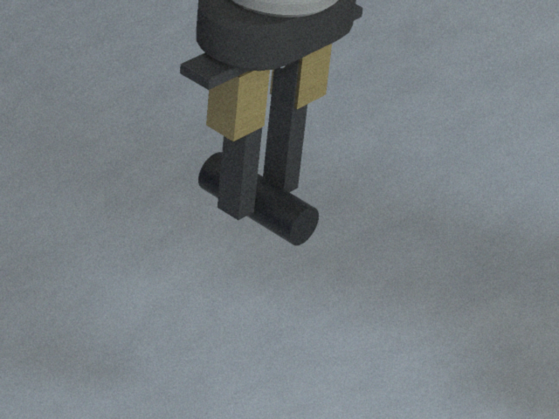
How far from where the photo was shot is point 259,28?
88.3 cm

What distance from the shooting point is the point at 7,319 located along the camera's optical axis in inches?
57.16

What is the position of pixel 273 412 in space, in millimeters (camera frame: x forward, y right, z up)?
(1156, -3, -120)

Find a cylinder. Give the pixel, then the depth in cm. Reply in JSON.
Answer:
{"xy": [268, 204], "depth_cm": 96.4}

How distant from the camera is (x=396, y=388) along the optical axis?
112.2 centimetres

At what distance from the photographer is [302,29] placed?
89.4 cm

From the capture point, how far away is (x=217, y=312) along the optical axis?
1313 millimetres

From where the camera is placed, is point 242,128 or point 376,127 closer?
point 242,128

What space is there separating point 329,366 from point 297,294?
4.56 inches

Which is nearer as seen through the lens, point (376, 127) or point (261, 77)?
point (261, 77)

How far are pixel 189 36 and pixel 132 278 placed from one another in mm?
530

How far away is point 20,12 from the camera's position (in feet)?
7.44

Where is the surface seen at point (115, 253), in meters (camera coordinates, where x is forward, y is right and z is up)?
(1.482, -0.124, -0.033)

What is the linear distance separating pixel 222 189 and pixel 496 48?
622 millimetres

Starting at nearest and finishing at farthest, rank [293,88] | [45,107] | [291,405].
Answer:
[293,88]
[291,405]
[45,107]

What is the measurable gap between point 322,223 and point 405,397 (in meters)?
0.29

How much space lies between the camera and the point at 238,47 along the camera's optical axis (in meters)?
0.89

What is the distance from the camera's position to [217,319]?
4.276ft
